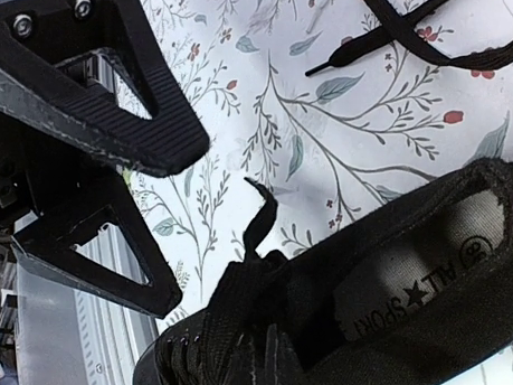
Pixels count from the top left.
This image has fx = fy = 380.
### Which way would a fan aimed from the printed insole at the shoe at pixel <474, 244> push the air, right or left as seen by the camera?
Right.

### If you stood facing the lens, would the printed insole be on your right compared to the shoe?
Yes.

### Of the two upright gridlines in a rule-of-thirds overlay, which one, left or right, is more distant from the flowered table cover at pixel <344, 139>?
Left.

